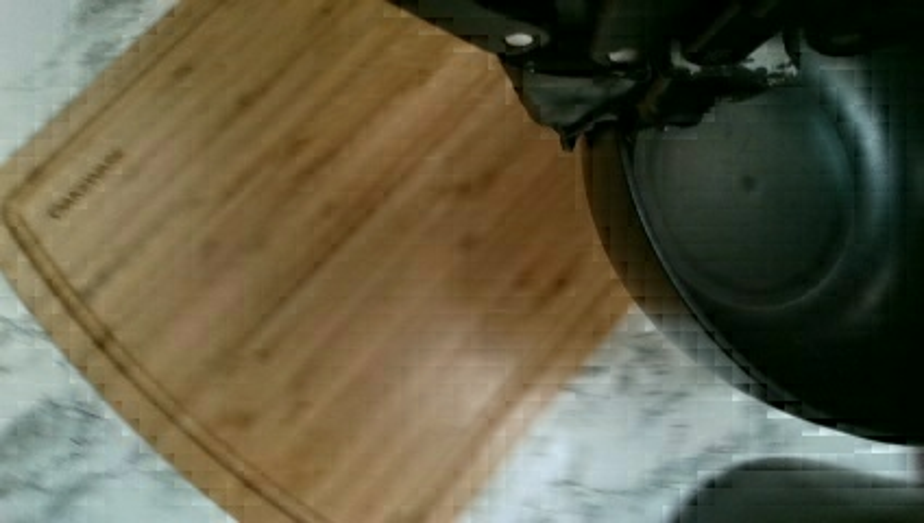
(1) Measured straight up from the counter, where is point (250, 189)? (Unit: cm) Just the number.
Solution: 1.7
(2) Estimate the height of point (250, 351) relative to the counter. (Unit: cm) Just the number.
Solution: 1.7
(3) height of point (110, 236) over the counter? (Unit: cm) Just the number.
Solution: 1.8
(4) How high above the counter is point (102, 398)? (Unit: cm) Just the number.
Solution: 1.8
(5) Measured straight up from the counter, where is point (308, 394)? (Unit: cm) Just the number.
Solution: 1.6
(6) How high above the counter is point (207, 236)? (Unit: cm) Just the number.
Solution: 1.7
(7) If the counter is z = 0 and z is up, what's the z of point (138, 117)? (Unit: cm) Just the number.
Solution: 1.7
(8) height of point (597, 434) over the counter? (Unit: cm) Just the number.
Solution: 0.0
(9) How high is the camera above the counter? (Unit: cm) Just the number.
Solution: 37.1
